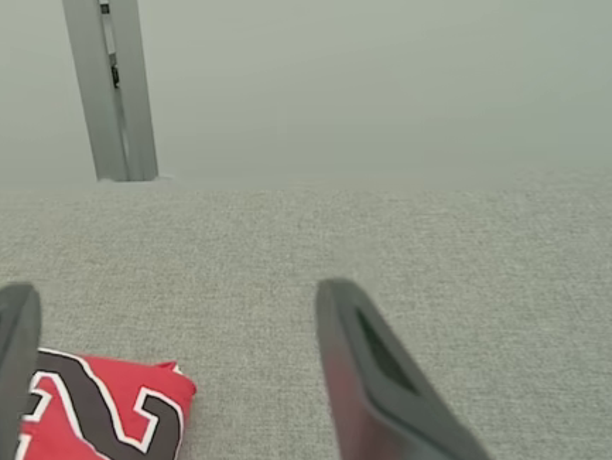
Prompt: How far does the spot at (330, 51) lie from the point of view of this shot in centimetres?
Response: 74.8 cm

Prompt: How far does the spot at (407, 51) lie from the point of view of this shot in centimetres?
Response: 75.2 cm

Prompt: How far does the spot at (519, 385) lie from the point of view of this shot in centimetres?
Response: 29.8 cm

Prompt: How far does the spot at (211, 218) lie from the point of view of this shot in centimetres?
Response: 42.6 cm

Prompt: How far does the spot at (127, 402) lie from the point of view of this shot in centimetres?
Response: 24.6 cm

